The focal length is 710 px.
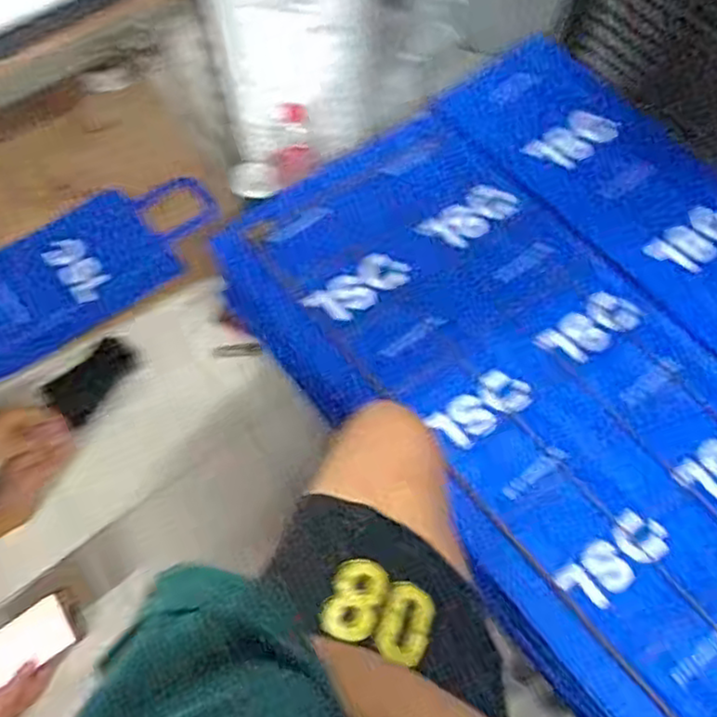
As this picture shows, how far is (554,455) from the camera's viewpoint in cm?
89.5

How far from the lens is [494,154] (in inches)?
43.15

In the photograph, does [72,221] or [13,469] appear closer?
[13,469]

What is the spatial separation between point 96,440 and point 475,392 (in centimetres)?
66.5

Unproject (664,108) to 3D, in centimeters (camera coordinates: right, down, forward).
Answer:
(45.6, -37.3, 105.7)

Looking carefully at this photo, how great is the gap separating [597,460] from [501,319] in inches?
8.91

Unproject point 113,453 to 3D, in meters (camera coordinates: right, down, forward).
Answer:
(-0.413, 0.161, 1.196)

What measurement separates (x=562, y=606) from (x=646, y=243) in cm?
54.7

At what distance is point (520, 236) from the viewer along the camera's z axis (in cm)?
105.6

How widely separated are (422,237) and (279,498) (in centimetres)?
47.0

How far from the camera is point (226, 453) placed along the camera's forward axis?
1.159 m

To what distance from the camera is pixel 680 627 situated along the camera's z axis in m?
0.816

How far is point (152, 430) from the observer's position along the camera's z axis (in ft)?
3.981

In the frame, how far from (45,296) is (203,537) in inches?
22.46

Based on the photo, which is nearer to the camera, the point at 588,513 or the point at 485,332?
the point at 588,513

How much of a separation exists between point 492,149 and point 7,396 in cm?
87.8

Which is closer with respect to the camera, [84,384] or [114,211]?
[84,384]

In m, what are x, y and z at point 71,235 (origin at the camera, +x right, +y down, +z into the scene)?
(-0.541, -0.232, 1.340)

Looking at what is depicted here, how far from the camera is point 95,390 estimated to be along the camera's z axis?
1235 mm

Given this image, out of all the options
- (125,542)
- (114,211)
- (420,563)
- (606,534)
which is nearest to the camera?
(420,563)

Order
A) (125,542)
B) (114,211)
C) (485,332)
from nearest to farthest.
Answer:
1. (485,332)
2. (125,542)
3. (114,211)

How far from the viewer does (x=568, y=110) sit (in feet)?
3.689

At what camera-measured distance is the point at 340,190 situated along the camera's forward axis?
40.86 inches
